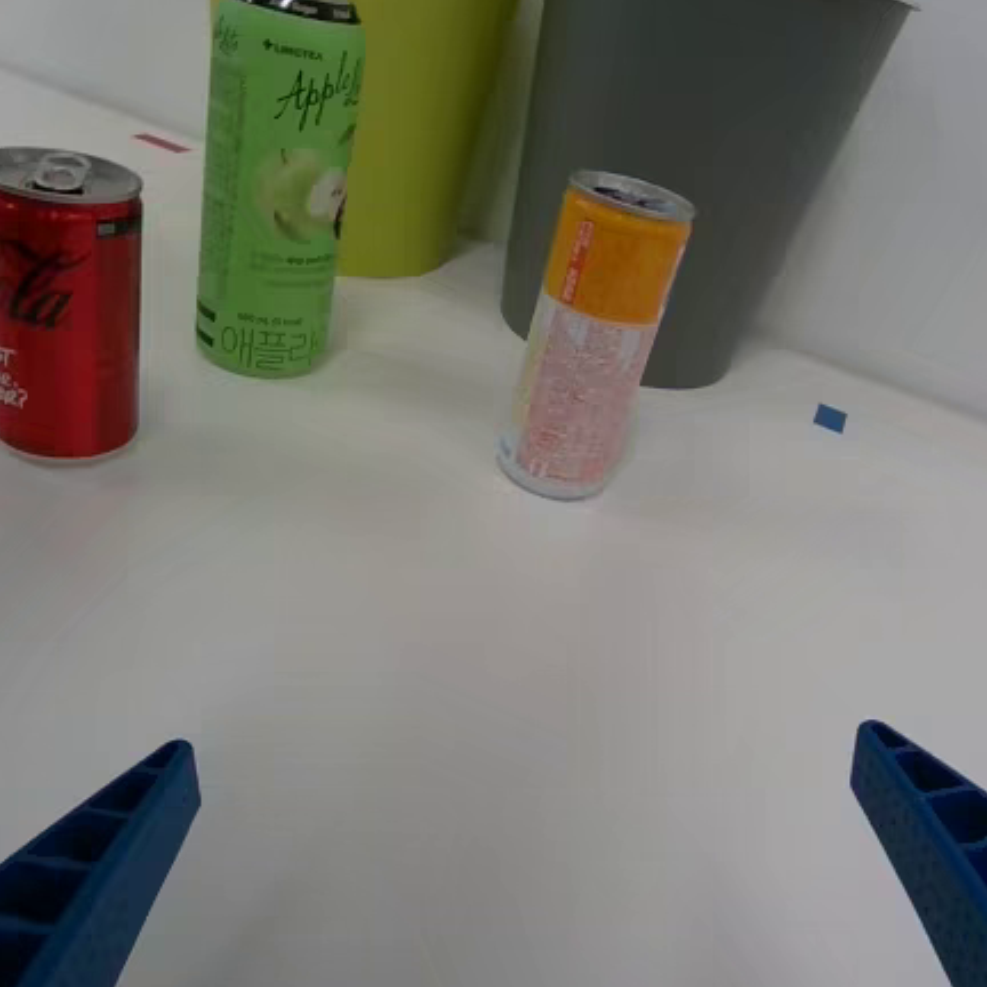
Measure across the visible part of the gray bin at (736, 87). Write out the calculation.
Physical size: about 16.3 cm
Opposite edges: (528, 115), (807, 201)
Size in the image = sqrt((807 - 528)^2 + (201 - 115)^2) = 292 px
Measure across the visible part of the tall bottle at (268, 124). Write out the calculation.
Physical size: about 6.1 cm
Opposite edges: (210, 120), (355, 130)
Size in the image = sqrt((355 - 210)^2 + (130 - 120)^2) = 145 px
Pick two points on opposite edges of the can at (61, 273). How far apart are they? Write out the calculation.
Physical size: about 11.0 cm
Opposite edges: (61, 151), (61, 458)
Size in the image = 458 - 151 = 307 px
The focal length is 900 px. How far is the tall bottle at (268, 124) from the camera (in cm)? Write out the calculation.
Depth = focal length * physical size / size in the image = 900 * 6.1 / 145 = 37.9 cm
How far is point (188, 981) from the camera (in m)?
0.198
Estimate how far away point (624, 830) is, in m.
0.261
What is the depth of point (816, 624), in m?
0.372
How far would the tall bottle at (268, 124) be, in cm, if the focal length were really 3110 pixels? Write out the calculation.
Depth = focal length * physical size / size in the image = 3110 * 6.1 / 145 = 130.8 cm
